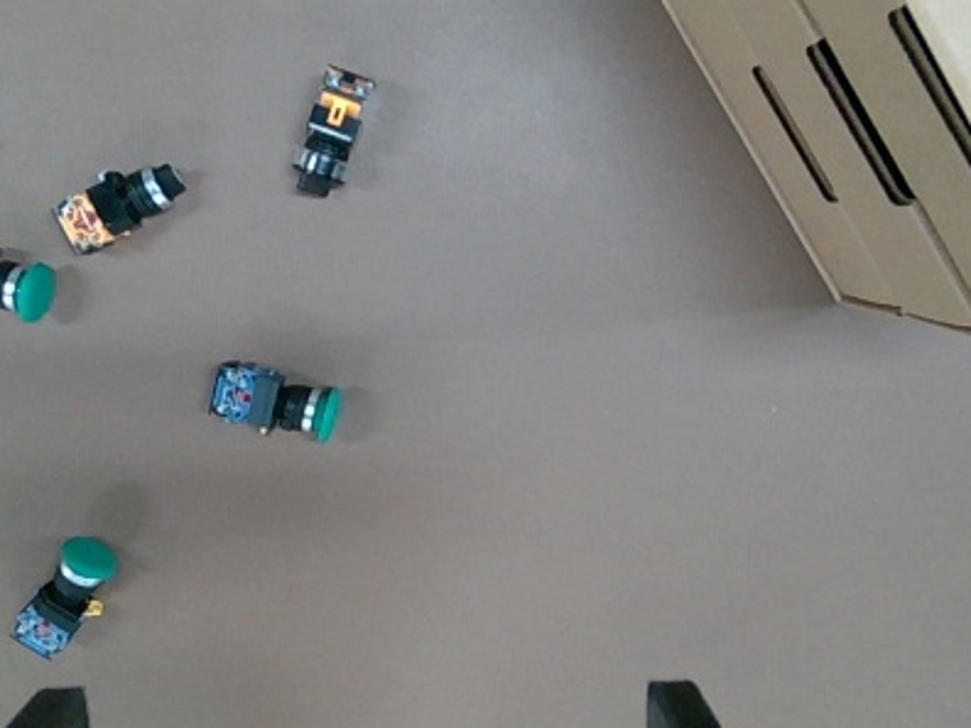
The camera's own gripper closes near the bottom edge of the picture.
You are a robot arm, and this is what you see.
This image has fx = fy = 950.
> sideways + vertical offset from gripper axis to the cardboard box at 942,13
right: 204 mm; up: 165 mm
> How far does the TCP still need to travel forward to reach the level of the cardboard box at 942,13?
207 mm
